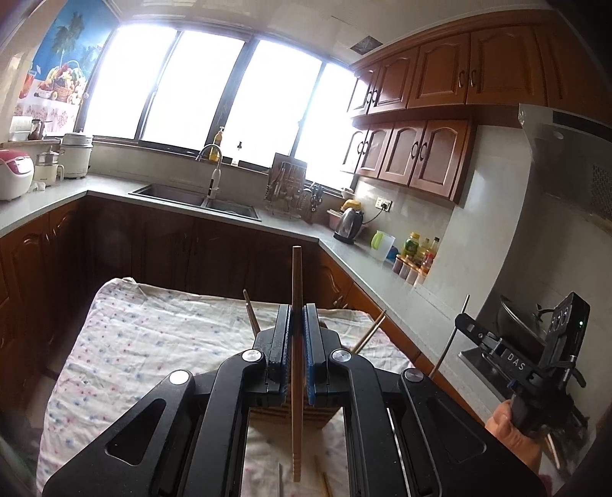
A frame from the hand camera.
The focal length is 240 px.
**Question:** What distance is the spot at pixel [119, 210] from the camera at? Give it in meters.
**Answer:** Close to 1.012m.

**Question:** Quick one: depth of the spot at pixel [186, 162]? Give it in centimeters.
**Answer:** I'd estimate 153.7cm.

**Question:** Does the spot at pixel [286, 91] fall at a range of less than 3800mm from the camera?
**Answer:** yes

